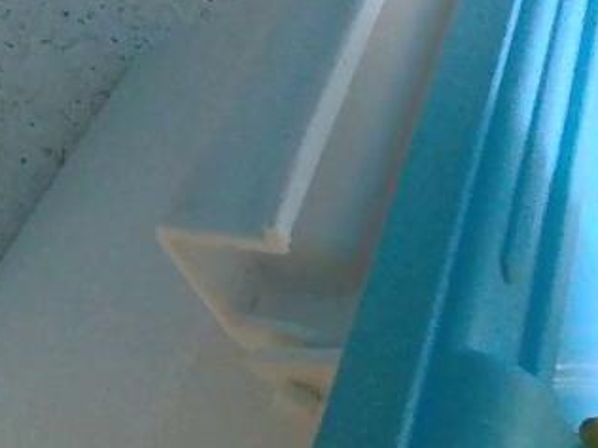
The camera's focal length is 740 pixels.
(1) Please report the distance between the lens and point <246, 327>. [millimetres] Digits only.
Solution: 109
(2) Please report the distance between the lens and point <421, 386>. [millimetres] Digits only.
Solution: 73
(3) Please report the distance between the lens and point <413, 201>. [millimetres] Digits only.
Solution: 85
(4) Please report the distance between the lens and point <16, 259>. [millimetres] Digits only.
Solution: 218
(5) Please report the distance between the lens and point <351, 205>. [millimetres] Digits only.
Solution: 105
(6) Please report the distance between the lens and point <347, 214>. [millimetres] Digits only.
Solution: 104
